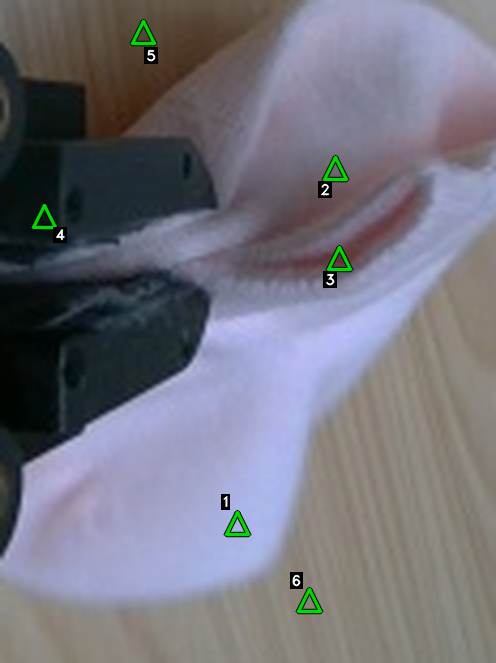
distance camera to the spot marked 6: 0.208 m
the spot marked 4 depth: 0.072 m
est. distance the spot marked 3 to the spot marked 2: 0.012 m
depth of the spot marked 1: 0.141 m
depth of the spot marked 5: 0.127 m
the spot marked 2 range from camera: 0.119 m
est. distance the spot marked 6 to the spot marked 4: 0.152 m
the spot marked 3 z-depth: 0.116 m
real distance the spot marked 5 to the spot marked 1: 0.072 m
